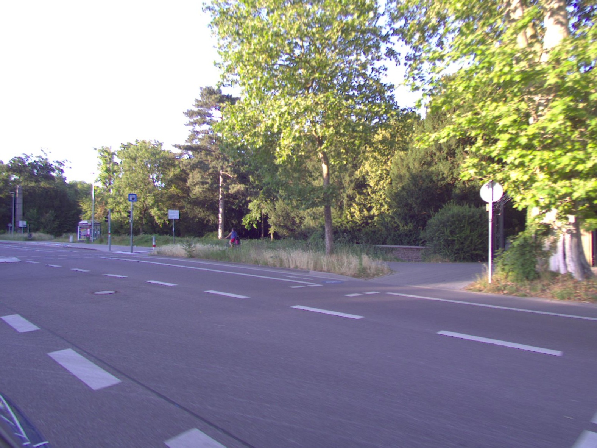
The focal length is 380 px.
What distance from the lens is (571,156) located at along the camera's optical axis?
361 inches

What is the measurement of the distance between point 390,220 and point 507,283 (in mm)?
23645

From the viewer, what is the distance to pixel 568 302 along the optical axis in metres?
8.76

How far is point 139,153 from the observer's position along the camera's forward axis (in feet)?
212

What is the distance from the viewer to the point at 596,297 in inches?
345

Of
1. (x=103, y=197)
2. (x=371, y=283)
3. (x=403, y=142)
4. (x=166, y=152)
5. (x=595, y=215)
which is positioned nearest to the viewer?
(x=595, y=215)

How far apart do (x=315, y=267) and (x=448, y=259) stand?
33.1 feet

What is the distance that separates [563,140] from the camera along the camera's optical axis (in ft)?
34.8

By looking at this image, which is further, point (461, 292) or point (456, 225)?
point (456, 225)

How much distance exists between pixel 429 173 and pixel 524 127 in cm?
1969

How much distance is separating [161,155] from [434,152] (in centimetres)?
4962

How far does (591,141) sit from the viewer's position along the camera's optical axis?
33.1 ft

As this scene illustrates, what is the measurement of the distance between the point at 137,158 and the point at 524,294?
64239mm

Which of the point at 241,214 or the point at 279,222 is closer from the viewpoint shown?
the point at 279,222

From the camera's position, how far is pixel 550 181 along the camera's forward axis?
30.8 ft

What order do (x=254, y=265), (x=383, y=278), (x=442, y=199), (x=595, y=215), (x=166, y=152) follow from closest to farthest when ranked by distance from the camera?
1. (x=595, y=215)
2. (x=383, y=278)
3. (x=254, y=265)
4. (x=442, y=199)
5. (x=166, y=152)

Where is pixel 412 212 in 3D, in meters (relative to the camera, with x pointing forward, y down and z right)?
(33.36, -1.03, 10.13)

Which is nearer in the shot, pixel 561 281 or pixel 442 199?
pixel 561 281

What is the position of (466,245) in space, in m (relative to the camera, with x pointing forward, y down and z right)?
(20.93, 1.15, 9.46)

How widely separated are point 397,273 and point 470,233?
8795 mm

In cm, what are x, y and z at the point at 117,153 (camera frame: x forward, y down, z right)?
(7879, -1412, -3719)

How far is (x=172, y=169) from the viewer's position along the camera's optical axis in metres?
69.8

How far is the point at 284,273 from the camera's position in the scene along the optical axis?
1537 cm
